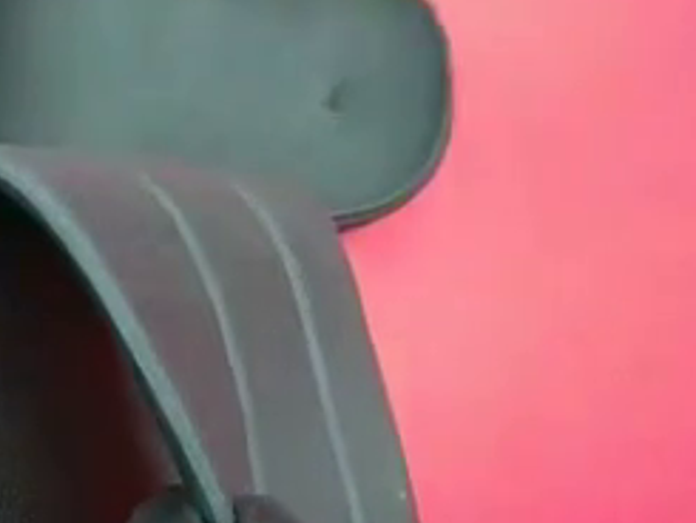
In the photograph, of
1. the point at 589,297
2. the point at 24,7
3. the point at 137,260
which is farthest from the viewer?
the point at 589,297

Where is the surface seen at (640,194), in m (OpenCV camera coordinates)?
(0.088, -0.019, 0.315)

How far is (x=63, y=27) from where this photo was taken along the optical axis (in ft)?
0.820

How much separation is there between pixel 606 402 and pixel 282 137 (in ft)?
0.433

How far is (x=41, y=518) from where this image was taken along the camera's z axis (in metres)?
0.131

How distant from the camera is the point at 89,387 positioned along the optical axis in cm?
14.6

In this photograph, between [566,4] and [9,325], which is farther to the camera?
[566,4]

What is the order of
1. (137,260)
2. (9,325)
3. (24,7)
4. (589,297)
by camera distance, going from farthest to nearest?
(589,297)
(24,7)
(9,325)
(137,260)

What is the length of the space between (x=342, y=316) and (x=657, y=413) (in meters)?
0.192

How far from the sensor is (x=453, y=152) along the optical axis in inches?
11.86

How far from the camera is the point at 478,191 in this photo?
302 mm

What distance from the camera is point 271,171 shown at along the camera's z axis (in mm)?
263

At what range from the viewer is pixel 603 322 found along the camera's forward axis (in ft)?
1.012

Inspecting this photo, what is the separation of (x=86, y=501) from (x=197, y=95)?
14.7cm

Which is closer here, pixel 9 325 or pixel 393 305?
pixel 9 325

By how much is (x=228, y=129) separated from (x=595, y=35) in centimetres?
12.4

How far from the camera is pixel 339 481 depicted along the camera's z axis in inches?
5.23

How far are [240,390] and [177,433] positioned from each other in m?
0.018

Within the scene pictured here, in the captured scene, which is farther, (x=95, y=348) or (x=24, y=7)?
(x=24, y=7)

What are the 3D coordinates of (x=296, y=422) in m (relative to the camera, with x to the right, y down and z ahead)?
(-0.007, 0.022, 0.127)

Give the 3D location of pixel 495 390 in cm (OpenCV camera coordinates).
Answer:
(4.4, 4.1, 29.8)

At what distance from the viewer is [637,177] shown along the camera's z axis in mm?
316

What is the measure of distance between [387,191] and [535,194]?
0.059 metres
